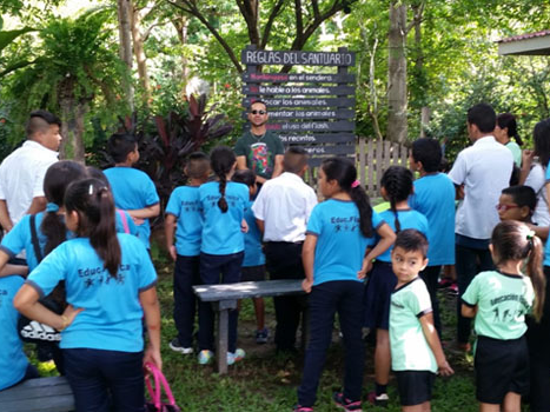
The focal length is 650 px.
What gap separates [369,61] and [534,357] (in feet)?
56.2

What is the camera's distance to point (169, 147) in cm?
785

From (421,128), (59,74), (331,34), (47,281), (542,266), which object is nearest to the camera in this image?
(47,281)

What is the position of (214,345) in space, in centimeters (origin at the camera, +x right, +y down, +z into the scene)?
(-48, 111, 523)

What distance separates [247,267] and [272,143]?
5.02 ft

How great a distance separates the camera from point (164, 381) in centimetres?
314

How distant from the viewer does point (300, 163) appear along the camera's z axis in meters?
4.89

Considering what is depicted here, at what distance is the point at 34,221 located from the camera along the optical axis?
11.1 feet

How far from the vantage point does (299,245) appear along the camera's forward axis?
5.13 m

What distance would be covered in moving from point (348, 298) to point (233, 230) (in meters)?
1.33

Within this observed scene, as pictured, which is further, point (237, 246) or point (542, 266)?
point (237, 246)

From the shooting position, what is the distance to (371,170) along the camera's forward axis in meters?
12.4

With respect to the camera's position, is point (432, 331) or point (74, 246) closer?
point (74, 246)

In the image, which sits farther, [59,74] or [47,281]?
[59,74]

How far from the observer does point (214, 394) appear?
15.1 feet

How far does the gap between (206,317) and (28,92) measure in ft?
11.8

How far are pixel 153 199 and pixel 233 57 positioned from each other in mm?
7552

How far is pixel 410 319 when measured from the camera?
366 centimetres

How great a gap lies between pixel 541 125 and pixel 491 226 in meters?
0.85

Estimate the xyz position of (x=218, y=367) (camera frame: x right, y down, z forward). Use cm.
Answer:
(-43, 123, 500)

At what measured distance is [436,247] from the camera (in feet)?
16.4

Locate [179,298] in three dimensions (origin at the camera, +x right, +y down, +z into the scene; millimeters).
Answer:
(-780, 757, 5371)

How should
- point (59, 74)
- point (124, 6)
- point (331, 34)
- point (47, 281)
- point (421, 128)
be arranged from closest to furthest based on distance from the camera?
1. point (47, 281)
2. point (59, 74)
3. point (124, 6)
4. point (421, 128)
5. point (331, 34)
